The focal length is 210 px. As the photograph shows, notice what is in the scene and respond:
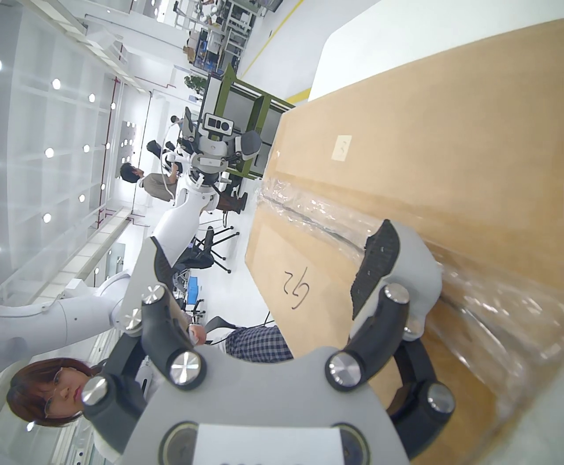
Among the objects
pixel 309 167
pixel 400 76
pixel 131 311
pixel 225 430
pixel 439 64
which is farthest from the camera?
pixel 309 167

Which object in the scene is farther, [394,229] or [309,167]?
[309,167]

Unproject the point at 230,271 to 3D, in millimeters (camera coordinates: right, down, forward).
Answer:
(-623, 686, 2941)

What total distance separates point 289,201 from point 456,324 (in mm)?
185

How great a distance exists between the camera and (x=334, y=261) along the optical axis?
0.161m

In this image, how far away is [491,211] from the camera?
0.078 metres

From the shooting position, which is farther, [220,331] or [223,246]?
[223,246]

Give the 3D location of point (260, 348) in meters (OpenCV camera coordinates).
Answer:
(-0.048, 0.436, 0.719)

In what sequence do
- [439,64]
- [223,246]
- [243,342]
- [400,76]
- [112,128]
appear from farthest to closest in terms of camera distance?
[112,128] > [223,246] > [243,342] > [400,76] > [439,64]

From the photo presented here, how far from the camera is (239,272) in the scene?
2629 mm

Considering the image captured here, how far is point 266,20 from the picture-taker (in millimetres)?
3337

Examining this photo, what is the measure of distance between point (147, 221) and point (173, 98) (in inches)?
121.81

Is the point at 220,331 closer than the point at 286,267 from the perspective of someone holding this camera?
No

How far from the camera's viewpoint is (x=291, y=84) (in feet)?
6.984

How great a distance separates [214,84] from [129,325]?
186.6 centimetres

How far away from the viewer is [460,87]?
0.094m

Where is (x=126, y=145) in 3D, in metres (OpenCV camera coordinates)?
(-3.727, -1.932, 5.168)

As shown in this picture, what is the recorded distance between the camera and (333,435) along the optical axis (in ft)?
0.146

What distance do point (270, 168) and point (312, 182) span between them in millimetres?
118

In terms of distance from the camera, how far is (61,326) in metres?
0.334

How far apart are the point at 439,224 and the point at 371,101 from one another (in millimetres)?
105

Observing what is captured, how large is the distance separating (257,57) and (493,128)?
4326 millimetres

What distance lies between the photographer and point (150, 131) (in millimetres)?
5162
